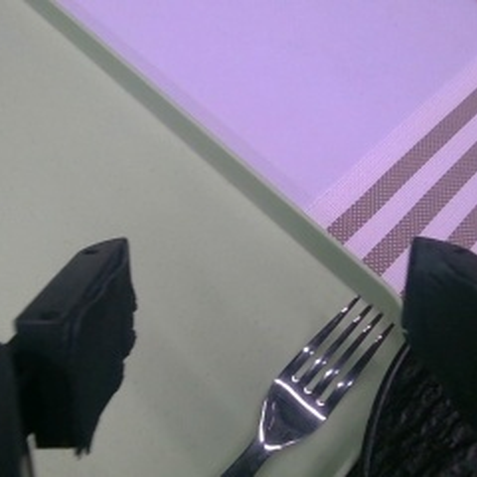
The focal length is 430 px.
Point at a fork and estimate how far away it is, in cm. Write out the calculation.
Pixel: (309, 388)
Edge pixels: (278, 375), (326, 414)
Span in pixels = √((326 - 278)² + (414 - 375)²) = 62 px
Physical span ≈ 2.4 cm
Depth = focal length · physical span / span in pixels = 430 · 2.4 / 62 = 16.6 cm
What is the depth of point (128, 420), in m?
0.166
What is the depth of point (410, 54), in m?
0.283
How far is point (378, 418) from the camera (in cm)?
15.2
